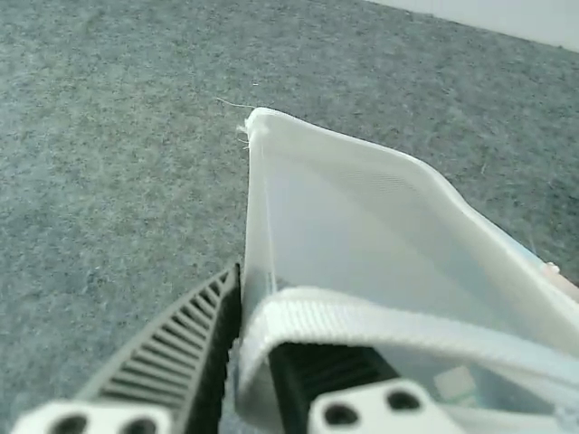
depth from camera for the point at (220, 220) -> 0.255 m
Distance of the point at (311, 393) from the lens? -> 0.082 m
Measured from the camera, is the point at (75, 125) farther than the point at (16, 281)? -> yep
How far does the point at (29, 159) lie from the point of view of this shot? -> 0.265 m
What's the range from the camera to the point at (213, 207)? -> 0.259 m
